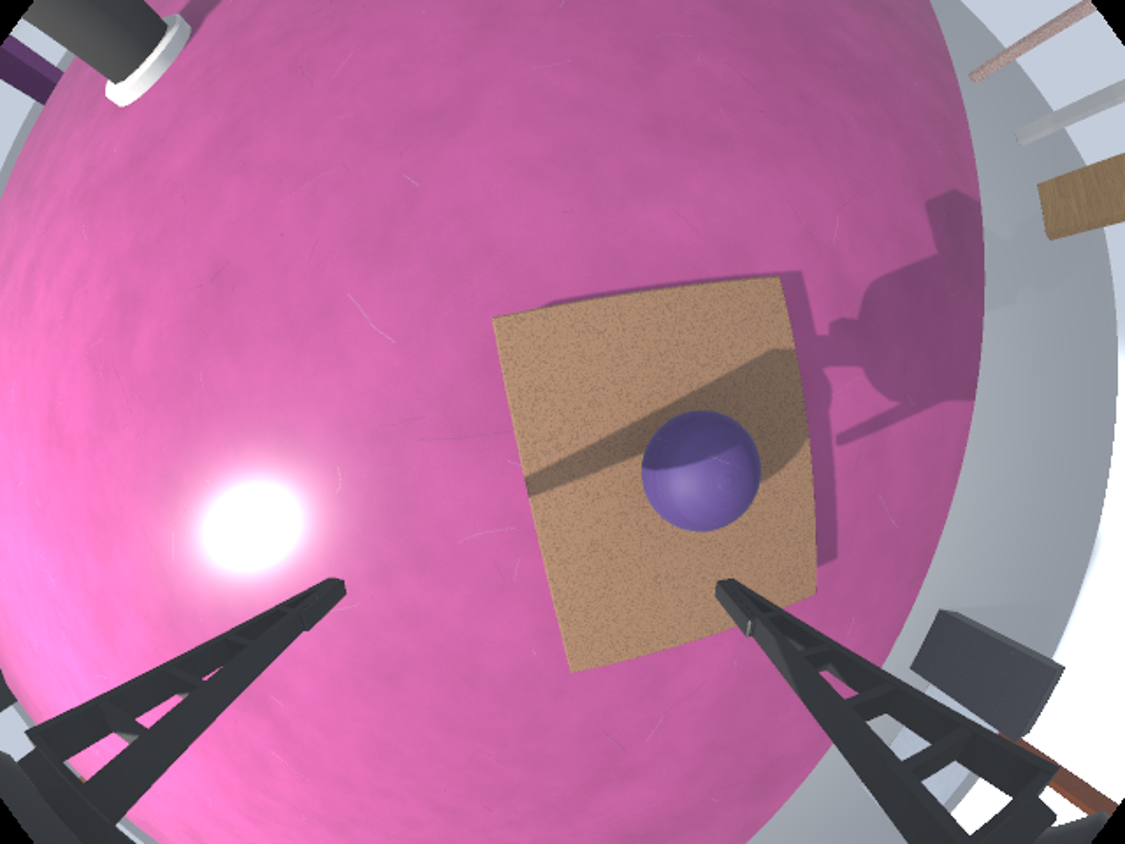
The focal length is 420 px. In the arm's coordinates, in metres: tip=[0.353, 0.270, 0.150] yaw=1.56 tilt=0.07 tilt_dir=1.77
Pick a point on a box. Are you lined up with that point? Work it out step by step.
Box: at (602, 429)
Where the gripper would land: (526, 522)
Error right in the image ≈ 0.028 m
Error up in the image ≈ 0.040 m
Image right, in the arm's axes = (cos(yaw), sin(yaw)) = (cos(1.56), sin(1.56)) = (0.011, 1.000)
Image up, in the arm's axes = (-sin(yaw), cos(yaw)) = (-1.000, 0.011)
Move = error right × image right + error up × image up = 0.028 × (0.011, 1.000) + 0.040 × (-1.000, 0.011) = (-0.040, 0.028) m
New position = tip + move = (0.353, 0.270) + (-0.040, 0.028) = (0.313, 0.298) m
Distance to move = √((-0.040)² + 0.028²) = 0.049 m
Lined up (within 0.02 m)? 0.049 ≥ 0.02, so no
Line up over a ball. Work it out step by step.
Ball: at (700, 470)
Where the gripper would land: (526, 522)
Error right in the image ≈ 0.050 m
Error up in the image ≈ 0.031 m
Image right, in the arm's axes = (cos(yaw), sin(yaw)) = (cos(1.56), sin(1.56)) = (0.011, 1.000)
Image up, in the arm's axes = (-sin(yaw), cos(yaw)) = (-1.000, 0.011)
Move = error right × image right + error up × image up = 0.050 × (0.011, 1.000) + 0.031 × (-1.000, 0.011) = (-0.030, 0.050) m
New position = tip + move = (0.353, 0.270) + (-0.030, 0.050) = (0.323, 0.320) m
Distance to move = √((-0.030)² + 0.050²) = 0.058 m
Lined up before moving (within 0.02 m)? 0.058 ≥ 0.02, so no
